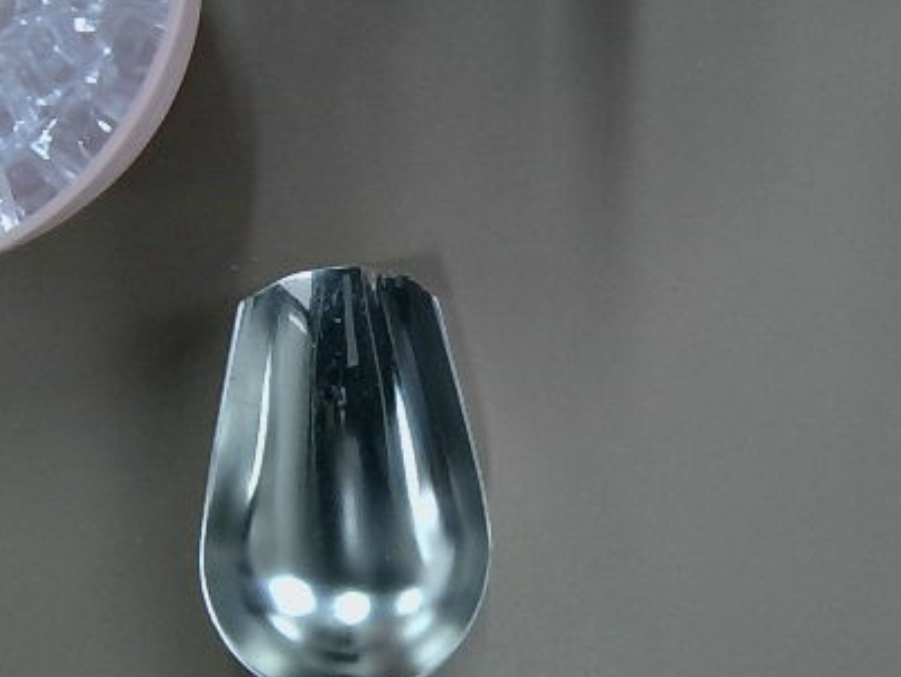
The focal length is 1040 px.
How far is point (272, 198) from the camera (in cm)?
37.4
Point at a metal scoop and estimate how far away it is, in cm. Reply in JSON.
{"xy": [344, 518], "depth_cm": 35.1}
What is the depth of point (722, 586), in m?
0.384
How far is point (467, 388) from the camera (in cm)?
38.2
